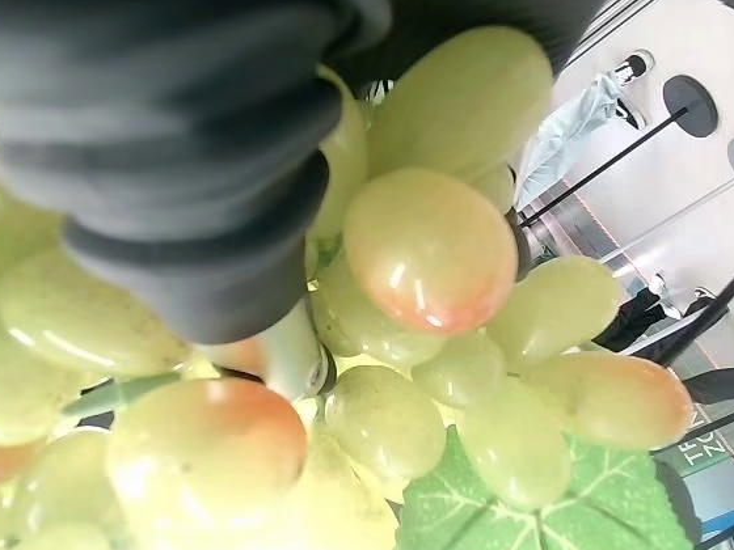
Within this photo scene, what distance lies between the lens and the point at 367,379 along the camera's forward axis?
96 millimetres

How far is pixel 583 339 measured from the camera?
0.338ft

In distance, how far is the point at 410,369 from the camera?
0.10 metres

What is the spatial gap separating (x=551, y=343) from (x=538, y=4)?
2.75 inches

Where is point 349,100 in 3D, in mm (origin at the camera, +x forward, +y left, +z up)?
(76, 3, 31)

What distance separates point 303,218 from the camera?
0.201 feet

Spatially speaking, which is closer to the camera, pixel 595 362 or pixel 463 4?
pixel 463 4

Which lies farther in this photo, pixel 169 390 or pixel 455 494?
pixel 455 494

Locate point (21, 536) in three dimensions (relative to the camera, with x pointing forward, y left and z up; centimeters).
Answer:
(7.9, 7.0, -5.3)

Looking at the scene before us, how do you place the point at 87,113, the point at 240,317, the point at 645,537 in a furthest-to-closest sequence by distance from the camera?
the point at 645,537, the point at 240,317, the point at 87,113

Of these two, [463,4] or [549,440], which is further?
[549,440]

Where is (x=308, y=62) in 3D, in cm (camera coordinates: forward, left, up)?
(5.3, 0.7, 2.6)

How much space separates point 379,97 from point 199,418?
68 millimetres

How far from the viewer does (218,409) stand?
0.231 feet

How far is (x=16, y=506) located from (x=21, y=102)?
84 mm

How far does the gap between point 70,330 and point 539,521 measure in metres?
0.10

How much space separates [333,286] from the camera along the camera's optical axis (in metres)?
0.09

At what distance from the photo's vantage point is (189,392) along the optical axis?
0.07 meters

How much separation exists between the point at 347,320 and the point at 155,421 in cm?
4.0

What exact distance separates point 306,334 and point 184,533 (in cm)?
4.1

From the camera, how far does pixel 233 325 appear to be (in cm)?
6.7

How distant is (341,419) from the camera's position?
0.311 ft

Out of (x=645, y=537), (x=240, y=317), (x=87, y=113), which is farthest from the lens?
(x=645, y=537)
